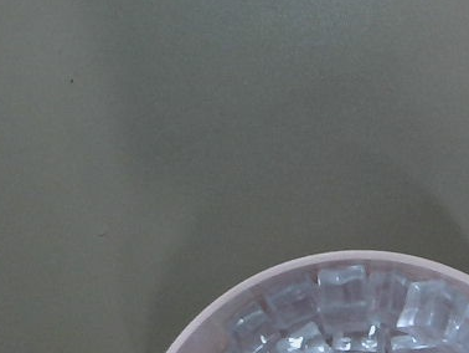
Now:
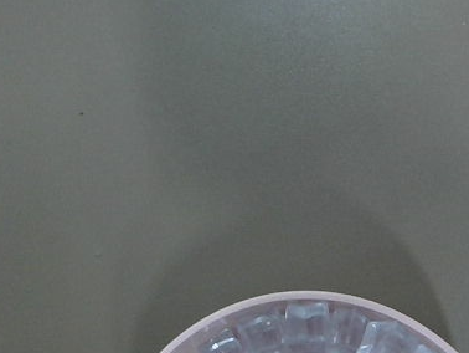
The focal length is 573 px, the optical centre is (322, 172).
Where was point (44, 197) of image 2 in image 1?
[39, 176]
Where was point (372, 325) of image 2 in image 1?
[415, 286]
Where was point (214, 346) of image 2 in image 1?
[240, 321]
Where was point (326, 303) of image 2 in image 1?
[362, 265]
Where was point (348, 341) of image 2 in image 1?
[389, 305]
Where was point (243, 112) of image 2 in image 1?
[250, 67]
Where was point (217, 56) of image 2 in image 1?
[216, 8]
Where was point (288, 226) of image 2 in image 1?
[308, 188]
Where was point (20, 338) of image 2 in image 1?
[27, 330]
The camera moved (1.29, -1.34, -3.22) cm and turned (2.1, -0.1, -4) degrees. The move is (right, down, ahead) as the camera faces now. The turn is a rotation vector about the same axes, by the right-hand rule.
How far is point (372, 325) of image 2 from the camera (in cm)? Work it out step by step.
Same point in image 1: (415, 286)
Lens distortion: small
Without the rotation = (415, 286) rotated by (-2.1, 0.1, 4) degrees = (408, 314)
Shift in x = 408 − 372 = 36 px
Pixels from centre = 408 − 322 = 86 px
Depth = (focal length × move right − pixels from centre × move ahead) / shift = (573 × 1.29 − 86 × (-3.22)) / 36 = (739.17 − (-276.92)) / 36 = 1016.09 / 36 = 28.2 cm
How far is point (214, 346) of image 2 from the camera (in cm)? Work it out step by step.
Same point in image 1: (240, 321)
Lens distortion: small
Without the rotation = (240, 321) rotated by (-2.1, 0.1, 4) degrees = (229, 337)
Shift in x = 229 − 214 = 15 px
Pixels from centre = 229 − 322 = -93 px
Depth = (focal length × move right − pixels from centre × move ahead) / shift = (573 × 1.29 − (-93) × (-3.22)) / 15 = (739.17 − 299.46) / 15 = 439.71 / 15 = 29.3 cm
